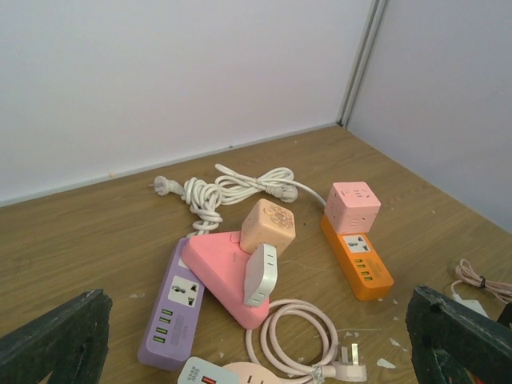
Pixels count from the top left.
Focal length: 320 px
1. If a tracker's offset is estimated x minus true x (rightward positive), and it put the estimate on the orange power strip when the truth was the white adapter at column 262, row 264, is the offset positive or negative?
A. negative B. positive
B
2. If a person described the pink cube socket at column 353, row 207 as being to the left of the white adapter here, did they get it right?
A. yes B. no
B
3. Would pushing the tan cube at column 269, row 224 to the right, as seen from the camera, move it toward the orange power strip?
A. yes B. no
A
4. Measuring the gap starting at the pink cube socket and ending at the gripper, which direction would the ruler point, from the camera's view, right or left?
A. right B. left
B
